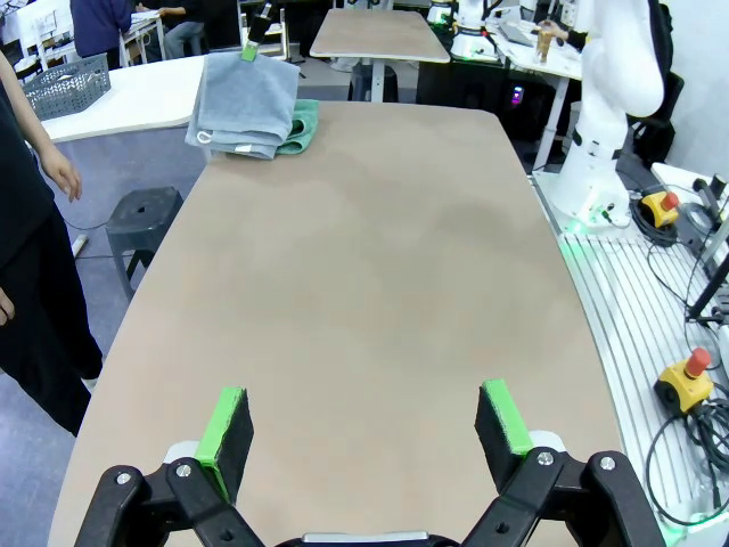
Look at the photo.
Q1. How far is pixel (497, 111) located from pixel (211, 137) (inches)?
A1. approx 64.6 in

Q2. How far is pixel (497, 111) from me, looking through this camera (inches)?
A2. I'd estimate 74.2 in.

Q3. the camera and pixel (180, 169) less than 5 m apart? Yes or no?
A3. yes

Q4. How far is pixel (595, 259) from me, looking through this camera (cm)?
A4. About 77.0 cm.

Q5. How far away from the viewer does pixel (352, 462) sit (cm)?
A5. 36.7 cm, roughly.

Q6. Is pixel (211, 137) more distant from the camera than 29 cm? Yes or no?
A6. yes

